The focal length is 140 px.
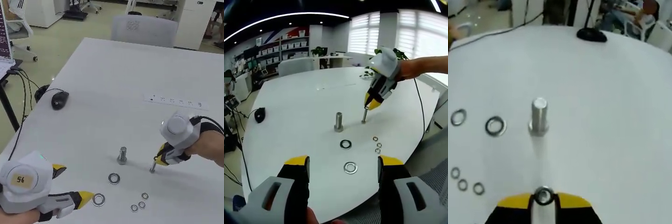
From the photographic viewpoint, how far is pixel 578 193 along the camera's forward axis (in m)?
0.176

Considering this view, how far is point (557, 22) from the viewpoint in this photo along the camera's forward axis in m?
1.983

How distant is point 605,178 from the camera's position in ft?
0.634

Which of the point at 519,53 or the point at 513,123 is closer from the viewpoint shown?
the point at 513,123

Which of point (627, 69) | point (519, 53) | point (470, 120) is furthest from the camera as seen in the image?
point (627, 69)

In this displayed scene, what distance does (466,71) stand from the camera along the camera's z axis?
27.1 cm

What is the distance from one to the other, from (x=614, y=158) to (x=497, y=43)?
0.408m

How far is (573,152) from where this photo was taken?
0.684 ft

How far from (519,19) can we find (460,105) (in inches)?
85.03

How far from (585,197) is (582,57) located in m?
0.319

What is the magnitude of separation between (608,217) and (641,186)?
8.5 centimetres

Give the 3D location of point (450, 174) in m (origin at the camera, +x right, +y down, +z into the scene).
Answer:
(-0.168, 0.091, 0.152)

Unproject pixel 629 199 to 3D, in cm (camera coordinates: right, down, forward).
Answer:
(12.2, 13.7, 17.9)

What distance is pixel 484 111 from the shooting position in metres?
0.222

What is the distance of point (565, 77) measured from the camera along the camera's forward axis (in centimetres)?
29.5

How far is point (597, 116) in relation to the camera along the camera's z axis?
25.4 cm

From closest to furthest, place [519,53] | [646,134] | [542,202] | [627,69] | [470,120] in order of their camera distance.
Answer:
[542,202] → [470,120] → [646,134] → [519,53] → [627,69]

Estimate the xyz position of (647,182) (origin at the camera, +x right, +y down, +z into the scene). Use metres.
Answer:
(0.168, 0.119, 0.199)

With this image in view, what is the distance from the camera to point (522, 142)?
20.4 cm

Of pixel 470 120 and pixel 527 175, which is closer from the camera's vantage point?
pixel 527 175

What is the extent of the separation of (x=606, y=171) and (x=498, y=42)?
420mm

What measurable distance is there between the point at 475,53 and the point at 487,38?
3.38 inches

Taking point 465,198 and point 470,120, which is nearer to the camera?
point 465,198
